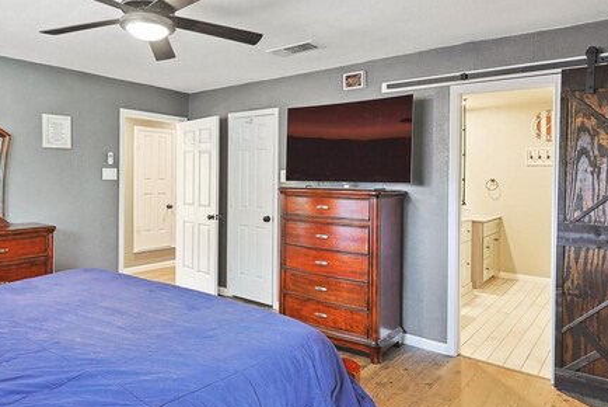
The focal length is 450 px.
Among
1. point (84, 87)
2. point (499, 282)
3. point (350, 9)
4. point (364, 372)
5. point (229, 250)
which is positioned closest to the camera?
point (350, 9)

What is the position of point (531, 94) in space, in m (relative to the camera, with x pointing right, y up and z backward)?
(2.61, 1.27, -5.43)

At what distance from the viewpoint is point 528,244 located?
6.19m

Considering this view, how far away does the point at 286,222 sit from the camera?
3.87 m

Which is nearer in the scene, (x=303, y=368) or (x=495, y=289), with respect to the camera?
(x=303, y=368)

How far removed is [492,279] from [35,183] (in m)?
5.53

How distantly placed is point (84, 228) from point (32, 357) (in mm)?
3234

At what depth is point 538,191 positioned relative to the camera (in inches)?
239

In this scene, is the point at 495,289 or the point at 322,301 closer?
the point at 322,301

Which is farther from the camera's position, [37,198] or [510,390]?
[37,198]

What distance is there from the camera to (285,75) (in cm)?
446

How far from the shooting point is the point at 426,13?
2842mm

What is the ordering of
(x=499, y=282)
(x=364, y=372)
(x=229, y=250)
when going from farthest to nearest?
1. (x=499, y=282)
2. (x=229, y=250)
3. (x=364, y=372)

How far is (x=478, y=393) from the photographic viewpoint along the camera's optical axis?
307cm

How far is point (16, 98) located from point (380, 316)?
11.8 ft

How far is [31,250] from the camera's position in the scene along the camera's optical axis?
346 cm

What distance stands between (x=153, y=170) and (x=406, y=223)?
13.3 ft

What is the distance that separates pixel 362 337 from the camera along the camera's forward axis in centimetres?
351

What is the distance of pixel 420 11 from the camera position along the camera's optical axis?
282cm

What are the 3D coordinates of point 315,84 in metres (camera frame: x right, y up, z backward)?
(0.10, 1.15, -4.32)

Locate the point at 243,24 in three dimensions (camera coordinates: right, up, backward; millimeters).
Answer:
(-419, 1215, -2963)

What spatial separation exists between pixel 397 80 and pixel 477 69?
63 cm

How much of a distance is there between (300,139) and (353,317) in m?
1.71
